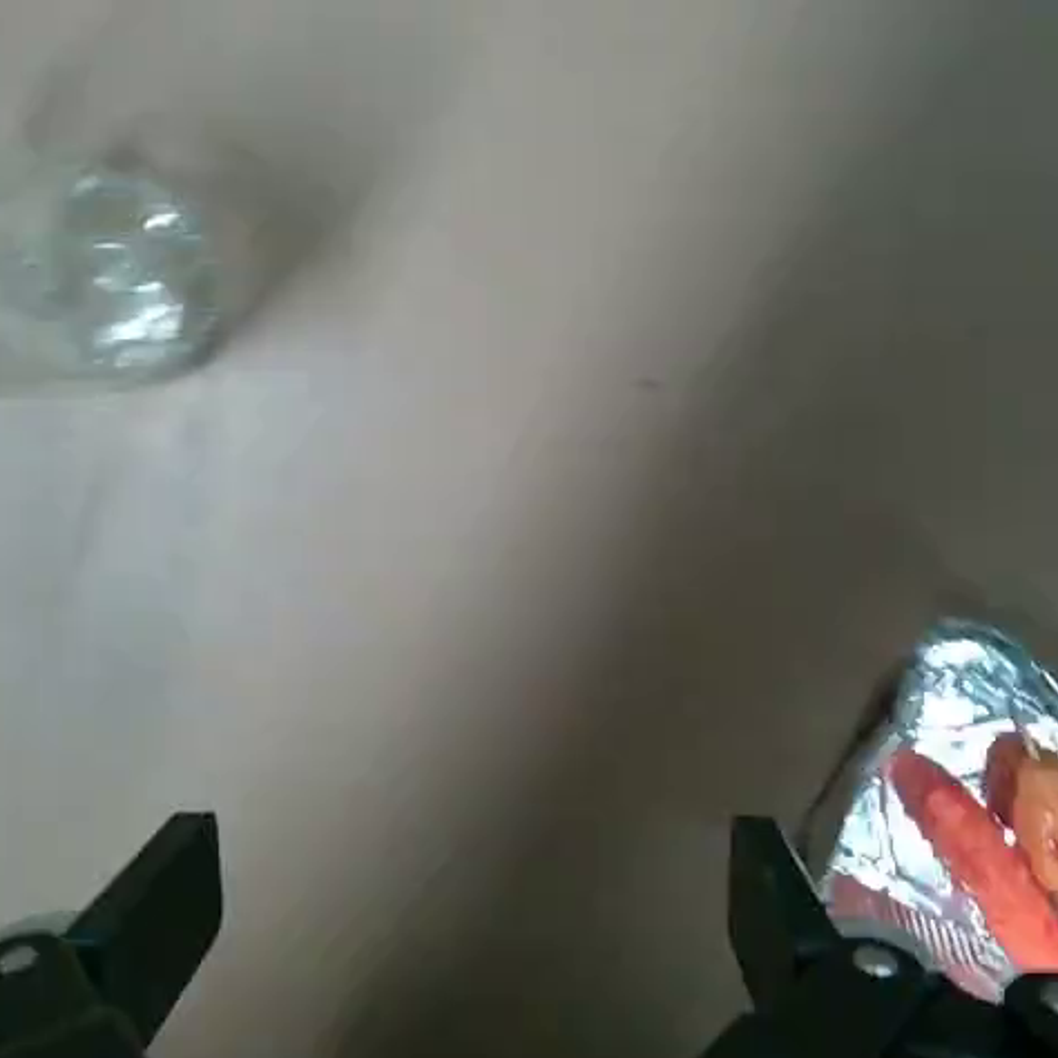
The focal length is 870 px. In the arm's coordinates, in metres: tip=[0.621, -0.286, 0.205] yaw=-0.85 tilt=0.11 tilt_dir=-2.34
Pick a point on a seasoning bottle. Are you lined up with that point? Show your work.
Seasoning bottle: at (79, 280)
Going straight down, the gripper lands at: (510, 551)
Gap right in the image ≈ -0.168 m
Gap up in the image ≈ 0.110 m
Image right, in the arm's axes = (cos(yaw), sin(yaw)) = (cos(-0.85), sin(-0.85)) = (0.660, -0.751)
Image up, in the arm's axes = (-sin(yaw), cos(yaw)) = (0.751, 0.660)
Move = gap right · image right + gap up · image up = -0.168 · (0.660, -0.751) + 0.110 · (0.751, 0.660) = (-0.028, 0.199) m
New position = tip + move = (0.621, -0.286) + (-0.028, 0.199) = (0.593, -0.087) m
Length of the move = √((-0.028)² + 0.199²) = 0.201 m
Lined up (within 0.02 m)? 0.201 ≥ 0.02, so no
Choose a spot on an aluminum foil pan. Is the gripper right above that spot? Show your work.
Aluminum foil pan: at (1027, 813)
Going straight down, the gripper lands at: (510, 551)
Gap right in the image ≈ 0.225 m
Gap up in the image ≈ -0.115 m
Image right, in the arm's axes = (cos(yaw), sin(yaw)) = (cos(-0.85), sin(-0.85)) = (0.660, -0.751)
Image up, in the arm's axes = (-sin(yaw), cos(yaw)) = (0.751, 0.660)
Move = gap right · image right + gap up · image up = 0.225 · (0.660, -0.751) + (-0.115) · (0.751, 0.660) = (0.062, -0.245) m
New position = tip + move = (0.621, -0.286) + (0.062, -0.245) = (0.683, -0.531) m
Length of the move = √(0.062² + (-0.245)²) = 0.253 m
Lined up (within 0.02 m)? 0.253 ≥ 0.02, so no
